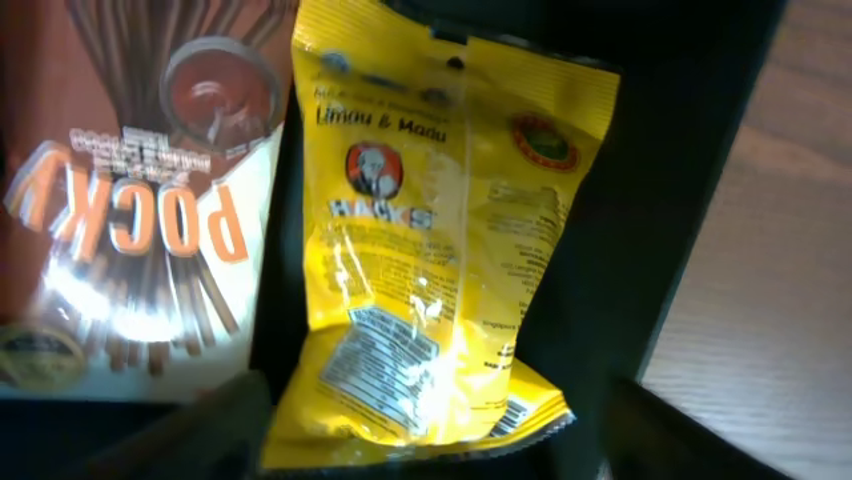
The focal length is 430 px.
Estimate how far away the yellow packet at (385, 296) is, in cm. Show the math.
Physical size ≈ 12.5 cm
Endpoints: (344, 436), (460, 46)
Apparent size = √((460 − 344)² + (436 − 46)²) = 407 px
Depth = focal length × physical size / apparent size = 430 × 12.5 / 407 = 13.2 cm
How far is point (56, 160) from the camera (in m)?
0.123
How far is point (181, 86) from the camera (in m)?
0.124
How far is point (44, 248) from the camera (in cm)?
12.9
